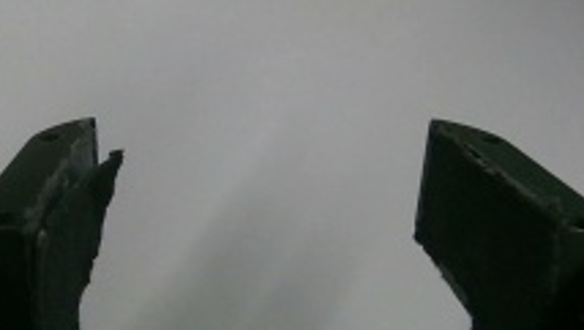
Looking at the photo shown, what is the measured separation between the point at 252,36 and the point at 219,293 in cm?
10.3

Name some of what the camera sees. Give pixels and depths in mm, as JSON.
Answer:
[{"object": "white table", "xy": [246, 1], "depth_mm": 241}]

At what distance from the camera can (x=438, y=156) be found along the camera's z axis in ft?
0.331

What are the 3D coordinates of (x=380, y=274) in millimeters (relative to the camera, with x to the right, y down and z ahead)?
(27, 34, 196)

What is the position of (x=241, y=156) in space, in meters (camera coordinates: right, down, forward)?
(-0.018, -0.003, 0.206)

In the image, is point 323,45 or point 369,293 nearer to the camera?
point 369,293

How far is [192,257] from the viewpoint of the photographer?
0.184m

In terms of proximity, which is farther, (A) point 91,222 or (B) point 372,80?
(B) point 372,80

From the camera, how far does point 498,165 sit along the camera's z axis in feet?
0.292

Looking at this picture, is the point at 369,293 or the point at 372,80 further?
the point at 372,80

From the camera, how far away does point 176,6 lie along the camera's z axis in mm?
232

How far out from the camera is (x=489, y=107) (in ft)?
0.783

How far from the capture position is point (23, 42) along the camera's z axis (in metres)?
0.209

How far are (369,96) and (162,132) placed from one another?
80mm

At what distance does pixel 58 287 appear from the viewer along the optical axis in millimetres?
75

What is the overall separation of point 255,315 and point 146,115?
0.078m

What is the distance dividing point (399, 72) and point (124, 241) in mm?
125

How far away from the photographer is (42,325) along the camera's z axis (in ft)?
0.227
